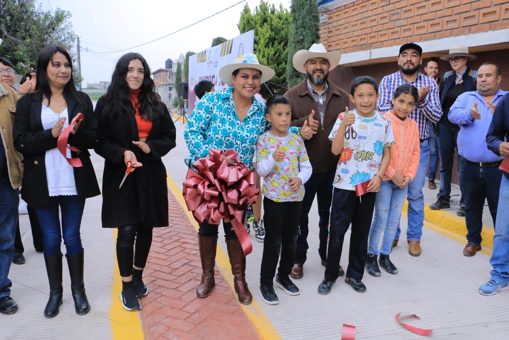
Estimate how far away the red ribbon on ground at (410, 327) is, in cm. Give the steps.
Edge pixels: (395, 315), (432, 331)
True size ≈ 30.3 cm
Size in the image = √((432 − 395)² + (331 − 315)²) = 40 px
Focal length ≈ 440 px
Distance from the camera = focal length × true size ÷ size in the image = 440 × 30.3 ÷ 40 = 333.3 cm
